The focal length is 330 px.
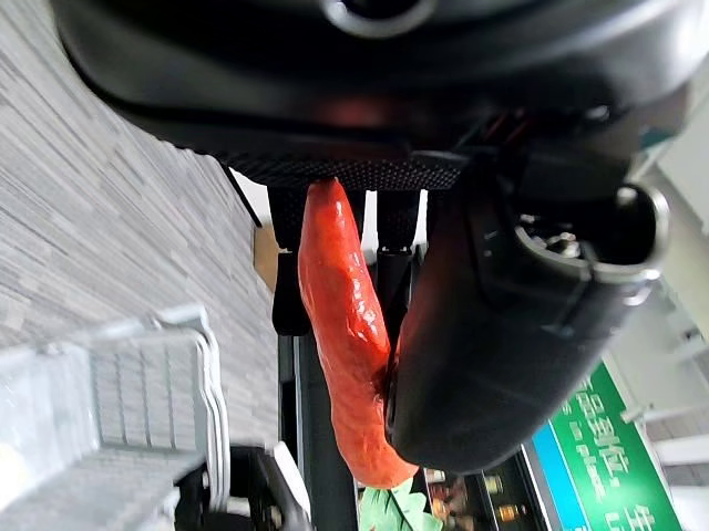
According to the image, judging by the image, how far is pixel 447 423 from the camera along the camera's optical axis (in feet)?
0.239

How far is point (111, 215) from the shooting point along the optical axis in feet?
3.802

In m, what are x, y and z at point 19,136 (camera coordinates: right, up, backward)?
(-0.929, 0.379, -0.856)

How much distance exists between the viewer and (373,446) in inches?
4.11

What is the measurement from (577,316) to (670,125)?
0.032 m

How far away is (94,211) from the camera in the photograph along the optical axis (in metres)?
1.085

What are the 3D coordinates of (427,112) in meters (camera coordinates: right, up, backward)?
(0.008, 0.025, -0.049)

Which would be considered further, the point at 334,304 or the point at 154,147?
the point at 154,147

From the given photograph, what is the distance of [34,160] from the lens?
899mm

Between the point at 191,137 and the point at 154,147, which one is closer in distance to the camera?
the point at 191,137

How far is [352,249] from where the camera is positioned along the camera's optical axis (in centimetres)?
7.9

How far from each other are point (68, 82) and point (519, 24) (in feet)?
5.052

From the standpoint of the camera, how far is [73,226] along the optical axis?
99.5cm

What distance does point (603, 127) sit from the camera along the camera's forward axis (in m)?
0.049

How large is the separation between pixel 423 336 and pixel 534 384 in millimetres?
22

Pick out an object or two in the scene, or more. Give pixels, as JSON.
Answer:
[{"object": "carrot", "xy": [346, 321]}]

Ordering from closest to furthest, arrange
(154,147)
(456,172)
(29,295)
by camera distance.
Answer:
1. (456,172)
2. (29,295)
3. (154,147)

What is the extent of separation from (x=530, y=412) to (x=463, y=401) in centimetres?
1.3
